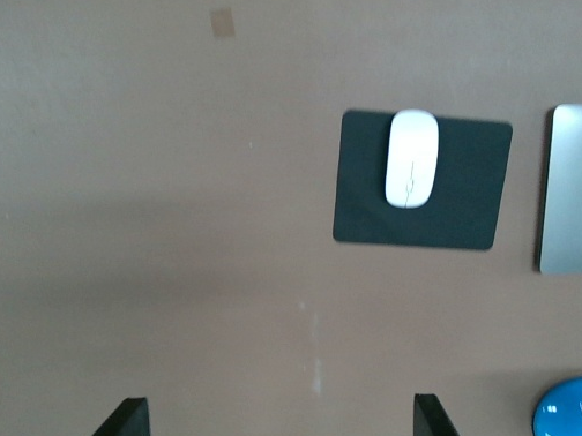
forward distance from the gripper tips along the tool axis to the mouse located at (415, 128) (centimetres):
37.0
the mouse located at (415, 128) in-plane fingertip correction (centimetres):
right by 13.0, up by 15.4
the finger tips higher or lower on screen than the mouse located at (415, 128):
lower
